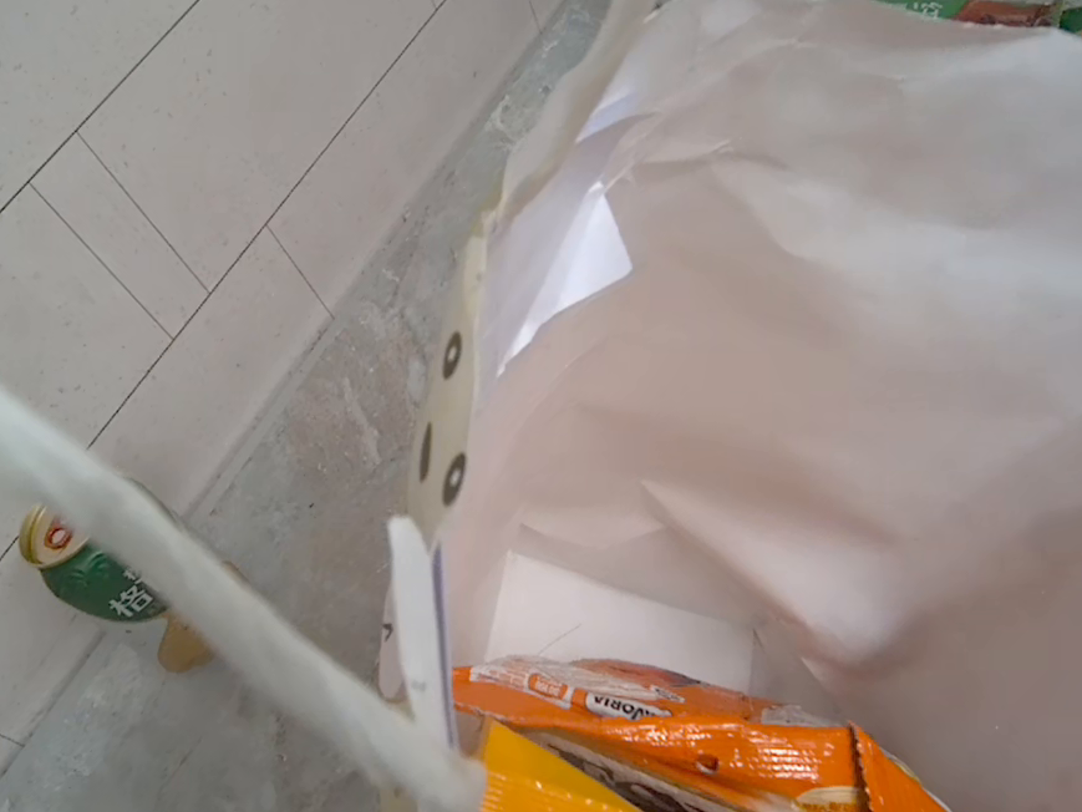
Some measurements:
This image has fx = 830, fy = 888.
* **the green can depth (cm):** 43.3
